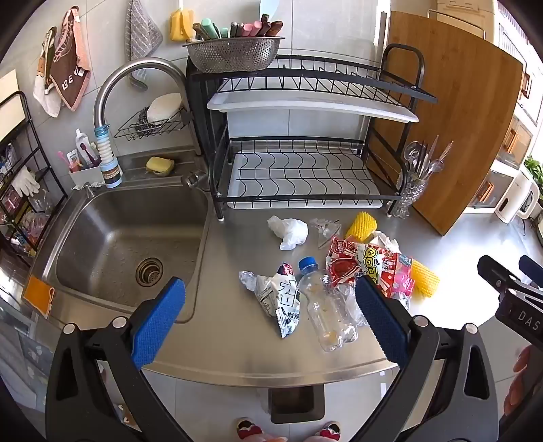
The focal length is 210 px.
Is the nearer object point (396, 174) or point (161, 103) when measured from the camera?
point (161, 103)

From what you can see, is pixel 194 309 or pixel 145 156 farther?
pixel 145 156

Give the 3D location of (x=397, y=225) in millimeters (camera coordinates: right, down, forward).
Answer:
(306, 15, 442)

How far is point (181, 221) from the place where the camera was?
66.5cm

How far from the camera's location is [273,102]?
267mm

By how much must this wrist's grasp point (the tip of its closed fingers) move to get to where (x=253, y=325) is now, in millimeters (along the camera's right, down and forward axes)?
(-30, 136, 177)

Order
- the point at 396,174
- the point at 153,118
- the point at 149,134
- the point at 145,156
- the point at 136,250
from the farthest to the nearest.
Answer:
the point at 136,250
the point at 145,156
the point at 396,174
the point at 149,134
the point at 153,118

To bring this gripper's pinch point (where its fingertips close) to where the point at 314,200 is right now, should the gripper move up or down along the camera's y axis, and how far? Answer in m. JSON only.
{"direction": "up", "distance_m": 0.075}

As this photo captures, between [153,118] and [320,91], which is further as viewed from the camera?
[153,118]

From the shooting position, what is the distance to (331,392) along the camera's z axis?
753 millimetres

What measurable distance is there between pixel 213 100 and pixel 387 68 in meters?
0.44

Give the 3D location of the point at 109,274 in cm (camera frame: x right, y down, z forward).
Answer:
(-58.9, 20.0, 56.8)

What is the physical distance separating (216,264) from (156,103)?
37.7 centimetres

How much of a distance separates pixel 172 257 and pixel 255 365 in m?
0.50

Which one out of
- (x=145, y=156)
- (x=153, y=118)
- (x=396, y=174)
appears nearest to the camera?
(x=153, y=118)

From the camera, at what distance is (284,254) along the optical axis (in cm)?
39.6

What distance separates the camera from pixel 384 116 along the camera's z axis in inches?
10.85

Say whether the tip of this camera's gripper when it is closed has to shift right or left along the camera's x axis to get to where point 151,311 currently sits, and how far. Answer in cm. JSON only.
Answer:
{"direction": "left", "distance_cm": 4.9}

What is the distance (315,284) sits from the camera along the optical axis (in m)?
0.35

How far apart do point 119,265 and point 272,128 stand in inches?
27.62

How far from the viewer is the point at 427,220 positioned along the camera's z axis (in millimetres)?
453

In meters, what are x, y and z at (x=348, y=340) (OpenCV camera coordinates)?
(0.124, 0.197, 0.282)

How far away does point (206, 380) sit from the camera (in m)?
0.24

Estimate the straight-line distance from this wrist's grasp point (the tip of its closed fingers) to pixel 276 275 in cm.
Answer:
20.5

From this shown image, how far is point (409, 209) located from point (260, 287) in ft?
1.45

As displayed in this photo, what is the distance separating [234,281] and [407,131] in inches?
18.25

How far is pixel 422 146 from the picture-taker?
0.31 metres
